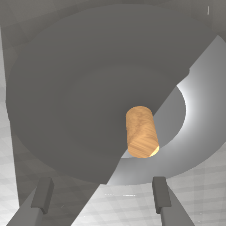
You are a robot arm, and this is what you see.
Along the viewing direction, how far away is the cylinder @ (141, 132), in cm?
15.9 cm
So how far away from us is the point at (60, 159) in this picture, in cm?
22.7 cm
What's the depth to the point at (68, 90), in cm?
17.4 cm
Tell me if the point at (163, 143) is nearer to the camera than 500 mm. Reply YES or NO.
YES
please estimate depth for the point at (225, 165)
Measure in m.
0.254 m
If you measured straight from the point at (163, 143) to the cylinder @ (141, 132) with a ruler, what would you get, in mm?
71 mm
